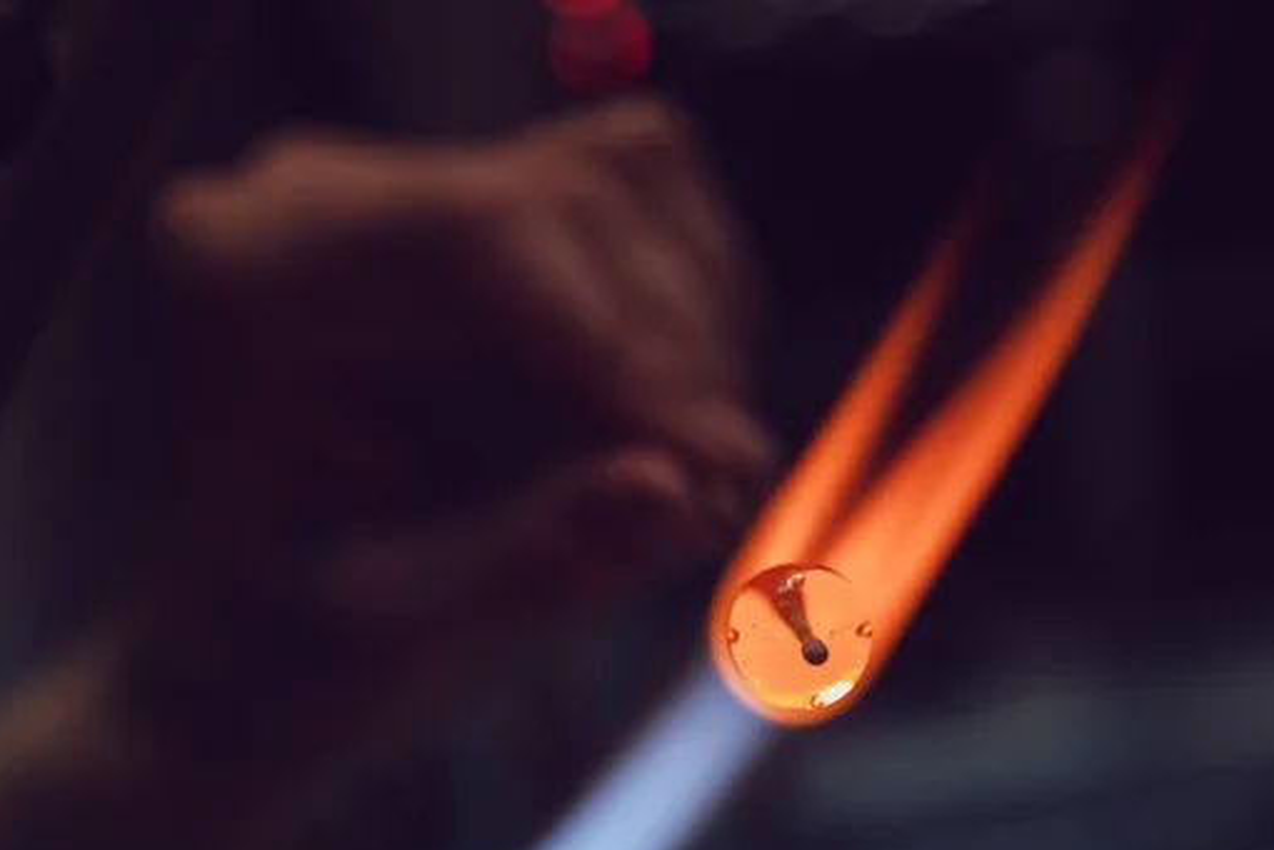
The molten glass tip appears at a camera distance of 30.7 centimetres.
Seen from the camera, point column 68, row 801 lies at a depth of 34.6 centimetres.
The distance of the molten glass tip @ column 798, row 638 from point column 68, row 801 is about 11.7 centimetres.
Point column 1087, row 778 lies at roughly 38.4 centimetres from the camera.
From the viewpoint of this photo, point column 143, row 278 is 34.9 centimetres away.
